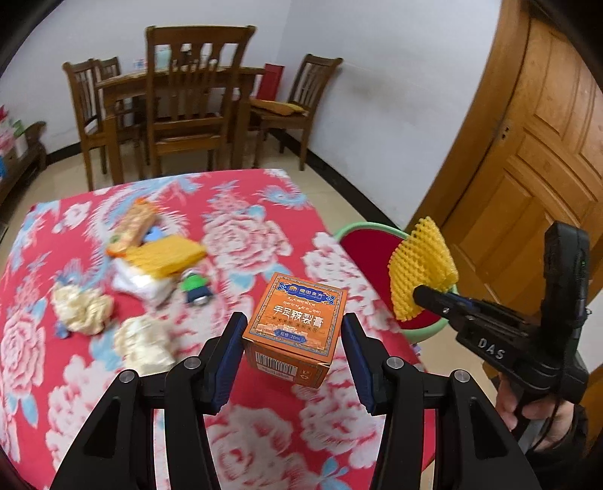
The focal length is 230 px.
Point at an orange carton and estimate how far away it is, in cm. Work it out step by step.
Position in the image: (292, 332)
Edges: (251, 318), (336, 341)
Size in the image = √((336 − 251)² + (341 − 318)²) = 88 px
Real size ≈ 4.3 cm
Distance from the camera = focal length × real size / size in the image = 230 × 4.3 / 88 = 11.2 cm
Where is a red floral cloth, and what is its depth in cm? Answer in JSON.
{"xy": [298, 438], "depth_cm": 15.7}
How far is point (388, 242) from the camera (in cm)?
46.6
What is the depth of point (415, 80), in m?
0.828
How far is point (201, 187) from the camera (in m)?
0.370
